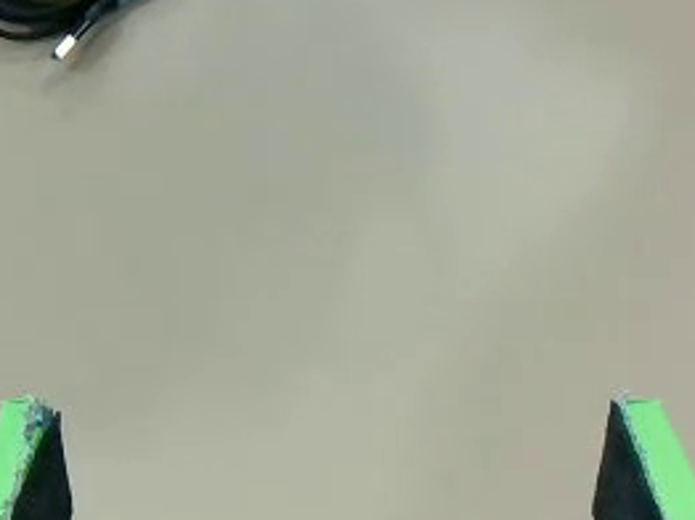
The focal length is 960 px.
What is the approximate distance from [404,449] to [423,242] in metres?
0.10

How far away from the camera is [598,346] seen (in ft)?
1.49

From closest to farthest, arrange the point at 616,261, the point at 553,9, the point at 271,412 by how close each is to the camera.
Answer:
the point at 271,412 → the point at 616,261 → the point at 553,9

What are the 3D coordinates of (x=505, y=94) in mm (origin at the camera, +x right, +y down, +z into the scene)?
(84, -87, 502)

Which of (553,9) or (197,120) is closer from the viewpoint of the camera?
(197,120)

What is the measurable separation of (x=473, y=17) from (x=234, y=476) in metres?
0.28

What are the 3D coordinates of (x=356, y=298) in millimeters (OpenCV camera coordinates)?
(5, 18, 459)

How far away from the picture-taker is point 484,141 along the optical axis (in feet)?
1.61

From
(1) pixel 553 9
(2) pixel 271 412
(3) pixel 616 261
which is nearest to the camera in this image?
(2) pixel 271 412

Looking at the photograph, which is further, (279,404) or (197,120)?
(197,120)

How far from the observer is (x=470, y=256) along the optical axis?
46.9cm

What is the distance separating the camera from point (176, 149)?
48.3cm

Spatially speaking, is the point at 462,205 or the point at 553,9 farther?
the point at 553,9

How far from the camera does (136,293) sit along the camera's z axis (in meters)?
0.46

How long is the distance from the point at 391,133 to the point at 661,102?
15.2cm

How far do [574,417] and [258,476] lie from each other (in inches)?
5.87

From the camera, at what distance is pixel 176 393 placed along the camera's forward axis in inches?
17.30

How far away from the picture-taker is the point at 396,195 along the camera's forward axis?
0.48 m

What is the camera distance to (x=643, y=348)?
1.496ft

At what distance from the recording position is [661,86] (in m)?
0.51

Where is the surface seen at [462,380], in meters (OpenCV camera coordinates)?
(0.054, 0.057, 0.447)

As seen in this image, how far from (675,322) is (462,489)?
135mm

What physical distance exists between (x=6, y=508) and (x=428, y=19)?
1.465ft
